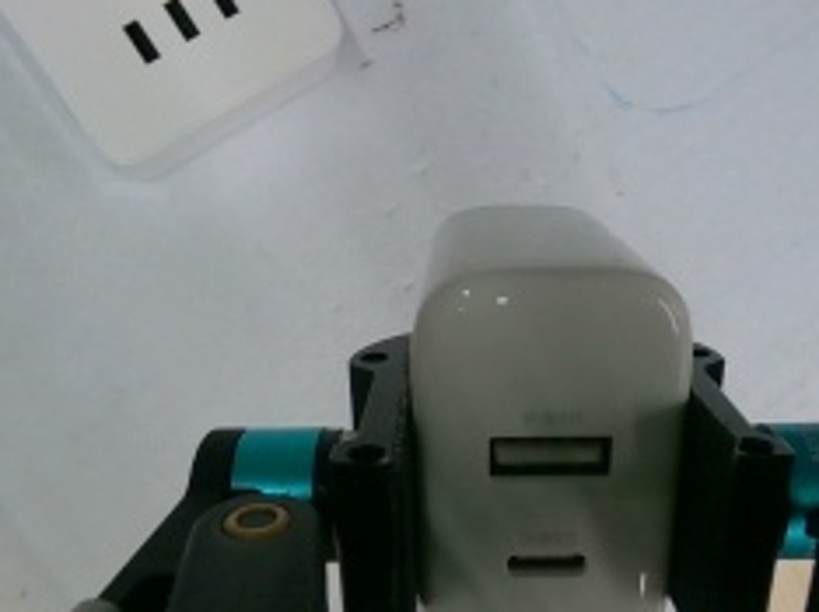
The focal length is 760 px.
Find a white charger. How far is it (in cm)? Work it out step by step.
Location: (551, 347)
Opposite edges: (421, 440), (680, 440)
Apparent span = 680 − 421 = 259 px
Actual span ≈ 3.2 cm
Depth = focal length × actual span / apparent span = 760 × 3.2 / 259 = 9.4 cm
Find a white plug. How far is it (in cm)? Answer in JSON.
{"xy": [169, 57], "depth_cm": 23.1}
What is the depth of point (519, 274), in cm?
8.8
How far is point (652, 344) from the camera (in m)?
0.09
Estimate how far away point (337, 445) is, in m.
0.09
